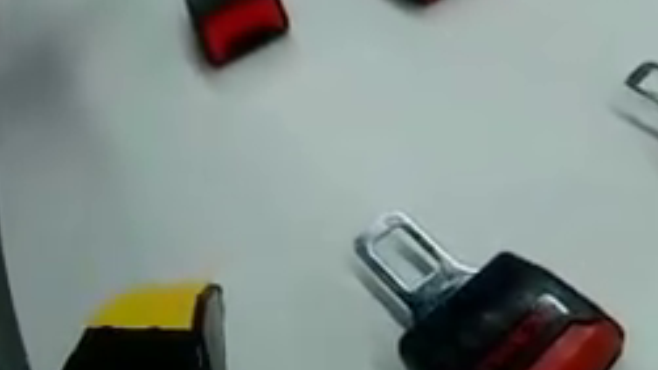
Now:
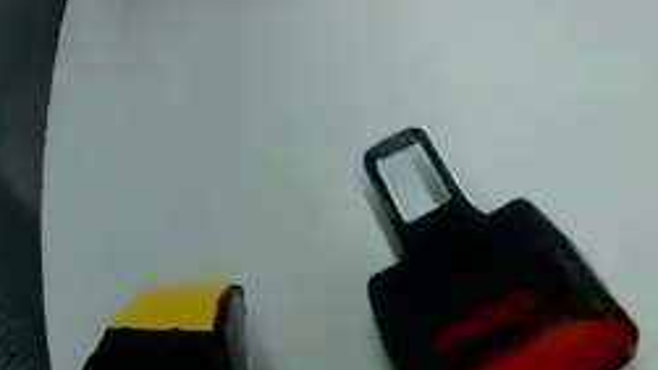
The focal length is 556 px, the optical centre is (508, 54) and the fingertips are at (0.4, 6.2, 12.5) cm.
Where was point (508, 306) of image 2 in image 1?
[524, 330]
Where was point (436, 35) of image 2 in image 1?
[378, 132]
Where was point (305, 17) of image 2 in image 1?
[249, 128]
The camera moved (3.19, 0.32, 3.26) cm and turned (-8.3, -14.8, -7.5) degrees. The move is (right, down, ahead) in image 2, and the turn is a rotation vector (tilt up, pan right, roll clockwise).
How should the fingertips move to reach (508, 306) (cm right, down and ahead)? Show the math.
In image 1: (524, 330)
Lens distortion: significant, but it mostly cancels in the depth
Corrected for the turn = (524, 330) rotated by (8.3, 14.8, 7.5) degrees = (636, 252)
Shift in x = 636 − 508 = 128 px
Pixels from centre = 636 − 508 = 128 px
Depth = (focal length × move right − pixels from centre × move ahead) ÷ shift = (556 × 3.19 − 128 × 3.26) ÷ 128 = (1773.64 − 417.28) ÷ 128 = 1356.36 ÷ 128 = 10.6 cm
Right of the camera ≈ 0.0 cm
Down from the camera ≈ 5.1 cm
From the fingertips = (right, down, depth) − fingertips = (0.0, 5.1, 10.6) − (0.4, 6.2, 12.5) = (-0.4, -1.1, -1.9) cm
Would closing now pinch that exact spot? maybe
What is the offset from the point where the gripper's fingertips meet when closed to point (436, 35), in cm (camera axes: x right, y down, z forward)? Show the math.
In image 1: (378, 132)
Lens distortion: small
Corrected for the turn = (378, 132) rotated by (8.3, 14.8, 7.5) degrees = (521, 42)
Shift in x = 521 − 436 = 85 px
Pixels from centre = 521 − 508 = 13 px
Depth = (focal length × move right − pixels from centre × move ahead) ÷ shift = (556 × 3.19 − 13 × 3.26) ÷ 85 = (1773.64 − 42.38) ÷ 85 = 1731.26 ÷ 85 = 20.4 cm
Right of the camera = (x − centre x) × depth ÷ focal length = (436 − 508) × 20.4 ÷ 556 = -2.6 cm
Down from the camera = (y − centre y) × depth ÷ focal length = (35 − 54) × 20.4 ÷ 556 = -0.7 cm
From the fingertips = (right, down, depth) − fingertips = (-2.6, -0.7, 20.4) − (0.4, 6.2, 12.5) = (-3.0, -6.9, 7.9) cm
Would closing now pinch that exact spot? no
